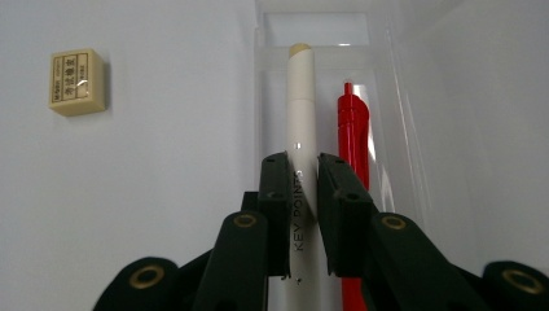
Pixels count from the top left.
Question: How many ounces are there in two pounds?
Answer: There are 32 ounces in two pounds.

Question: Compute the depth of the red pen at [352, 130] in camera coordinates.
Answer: It's about 14 cm away.

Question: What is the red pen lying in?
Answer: A clear plastic container

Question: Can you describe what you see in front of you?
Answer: My black gripper fingers are around a white pen-like stick marked "KEY POINTS", beside a red pen in a clear plastic container, with a small beige block with dark writing on the white surface to the left.

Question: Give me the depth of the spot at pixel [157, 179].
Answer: It's roughly 15 cm from the lens.

